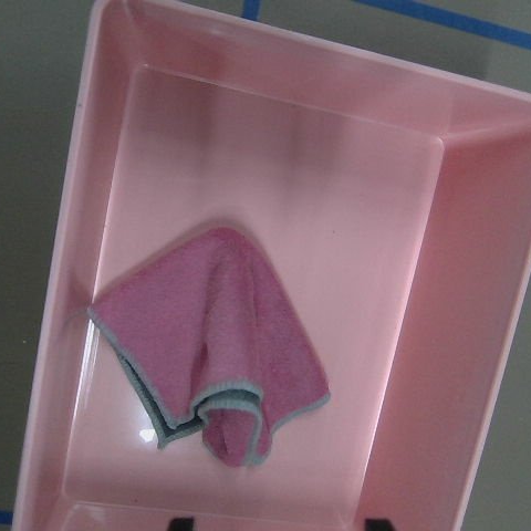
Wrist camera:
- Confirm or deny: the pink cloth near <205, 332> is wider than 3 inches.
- yes
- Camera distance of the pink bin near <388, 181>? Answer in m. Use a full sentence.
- The pink bin near <388, 181> sits 0.358 meters from the camera.
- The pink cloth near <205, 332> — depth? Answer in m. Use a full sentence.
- The estimated depth of the pink cloth near <205, 332> from the camera is 0.340 meters.
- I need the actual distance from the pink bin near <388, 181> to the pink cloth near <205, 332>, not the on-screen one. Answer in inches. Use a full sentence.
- Going straight from the pink bin near <388, 181> to the pink cloth near <205, 332> covers 6.5 inches.
